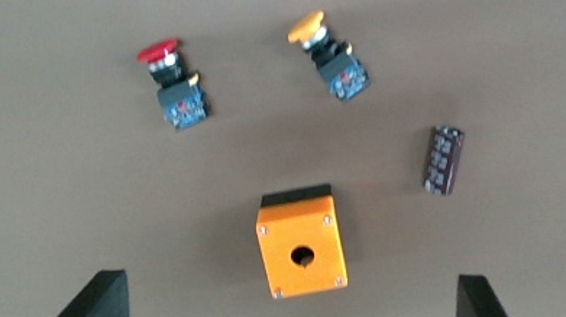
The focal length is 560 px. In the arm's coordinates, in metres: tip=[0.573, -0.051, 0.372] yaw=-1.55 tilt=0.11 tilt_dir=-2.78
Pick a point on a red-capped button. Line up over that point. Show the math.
Red-capped button: at (162, 49)
Going straight down, the gripper lands at: (305, 62)
Offset right in the picture ≈ -0.126 m
Offset up in the picture ≈ 0.017 m
Picture right, in the arm's axes = (cos(yaw), sin(yaw)) = (cos(-1.55), sin(-1.55)) = (0.021, -1.000)
Picture up, in the arm's axes = (-sin(yaw), cos(yaw)) = (1.000, 0.021)
Move = offset right * picture right + offset up * picture up = -0.126 * (0.021, -1.000) + 0.017 * (1.000, 0.021) = (0.014, 0.126) m
Goal = tip + move = (0.573, -0.051) + (0.014, 0.126) = (0.587, 0.075) m
Length of the move = sqrt(0.014^2 + 0.126^2) = 0.127 m
Lined up already (within 0.02 m)? 0.127 >= 0.02, so no
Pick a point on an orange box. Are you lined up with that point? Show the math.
Orange box: at (297, 220)
Going straight down, the gripper lands at: (305, 62)
Offset right in the picture ≈ -0.009 m
Offset up in the picture ≈ -0.134 m
Picture right, in the arm's axes = (cos(yaw), sin(yaw)) = (cos(-1.55), sin(-1.55)) = (0.021, -1.000)
Picture up, in the arm's axes = (-sin(yaw), cos(yaw)) = (1.000, 0.021)
Move = offset right * picture right + offset up * picture up = -0.009 * (0.021, -1.000) + (-0.134) * (1.000, 0.021) = (-0.134, 0.006) m
Goal = tip + move = (0.573, -0.051) + (-0.134, 0.006) = (0.439, -0.045) m
Length of the move = sqrt((-0.134)^2 + 0.006^2) = 0.134 m
Lined up (within 0.02 m)? 0.134 >= 0.02, so no
